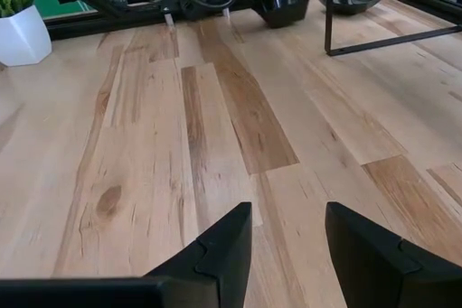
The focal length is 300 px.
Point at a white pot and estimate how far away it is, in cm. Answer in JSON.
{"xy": [13, 36], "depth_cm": 41.3}
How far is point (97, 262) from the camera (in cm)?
19.1
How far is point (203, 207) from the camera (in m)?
0.219
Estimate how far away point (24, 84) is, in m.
0.399
